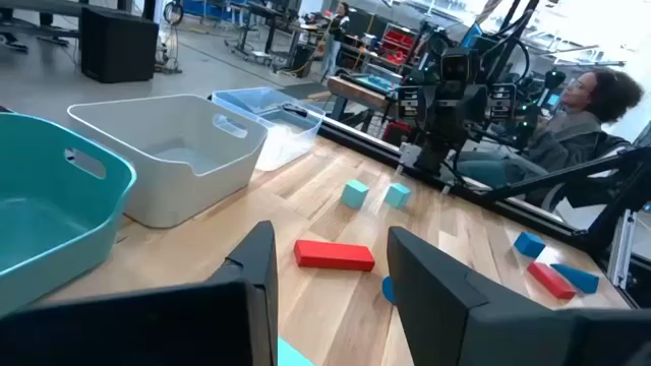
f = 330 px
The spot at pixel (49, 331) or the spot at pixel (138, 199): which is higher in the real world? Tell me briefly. It's the spot at pixel (49, 331).
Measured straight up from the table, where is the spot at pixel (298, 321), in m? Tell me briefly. It's 0.000m up.
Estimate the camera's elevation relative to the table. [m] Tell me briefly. It's 0.225m up.
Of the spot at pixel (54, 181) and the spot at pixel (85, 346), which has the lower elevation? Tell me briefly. It's the spot at pixel (54, 181).
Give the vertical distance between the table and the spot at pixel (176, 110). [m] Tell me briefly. It's 0.057m up.
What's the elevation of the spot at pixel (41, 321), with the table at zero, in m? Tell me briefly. Its height is 0.186m.
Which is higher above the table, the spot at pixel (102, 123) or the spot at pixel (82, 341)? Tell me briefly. It's the spot at pixel (82, 341).
